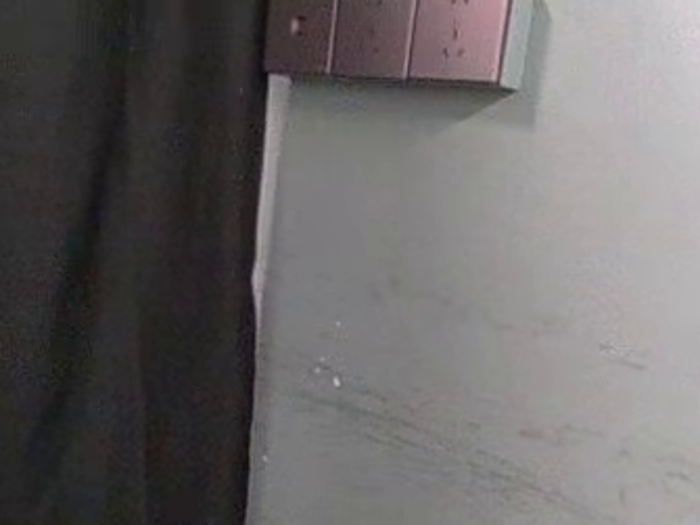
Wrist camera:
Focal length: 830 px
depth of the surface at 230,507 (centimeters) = 88.8
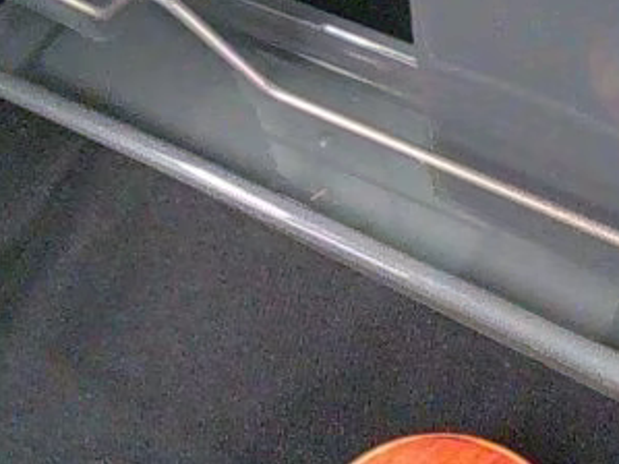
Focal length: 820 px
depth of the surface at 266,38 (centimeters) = 25.6
